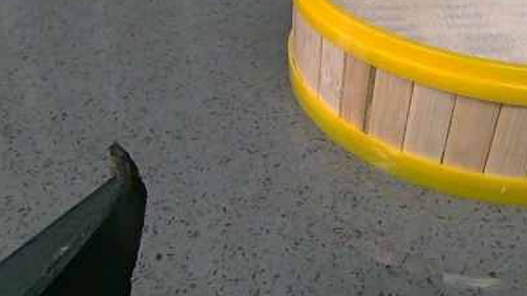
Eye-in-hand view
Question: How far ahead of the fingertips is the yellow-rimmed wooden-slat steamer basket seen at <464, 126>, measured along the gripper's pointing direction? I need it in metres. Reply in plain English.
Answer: 0.09 m from the fingertips.

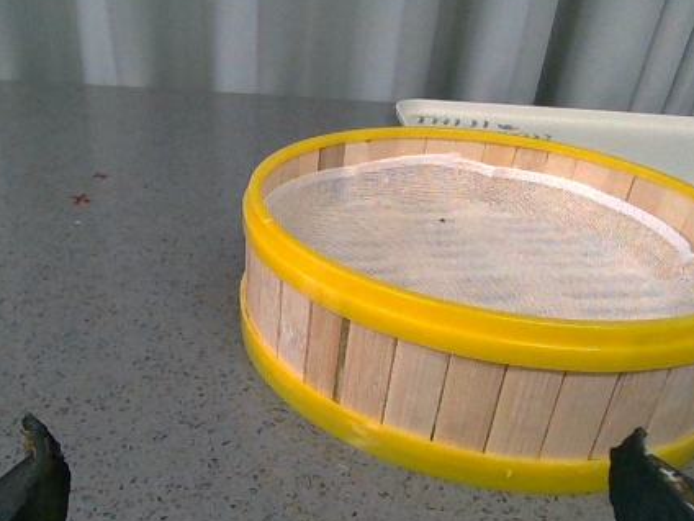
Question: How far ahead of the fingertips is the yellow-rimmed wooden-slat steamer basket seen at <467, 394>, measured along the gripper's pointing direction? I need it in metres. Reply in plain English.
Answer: 0.09 m from the fingertips.

